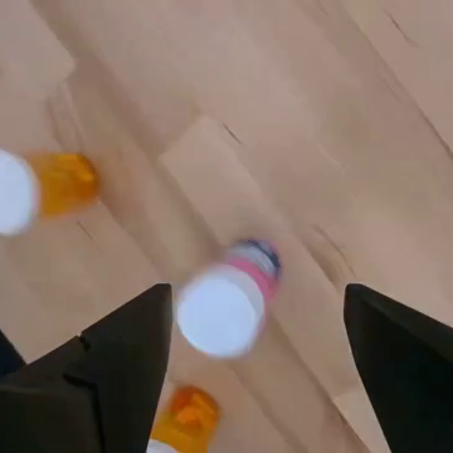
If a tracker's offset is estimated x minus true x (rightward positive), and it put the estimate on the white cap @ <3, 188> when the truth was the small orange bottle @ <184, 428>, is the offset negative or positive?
negative
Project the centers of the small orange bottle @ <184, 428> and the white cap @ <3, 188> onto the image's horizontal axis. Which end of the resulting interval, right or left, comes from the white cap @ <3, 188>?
left
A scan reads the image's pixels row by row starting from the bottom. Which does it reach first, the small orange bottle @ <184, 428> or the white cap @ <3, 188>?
the small orange bottle
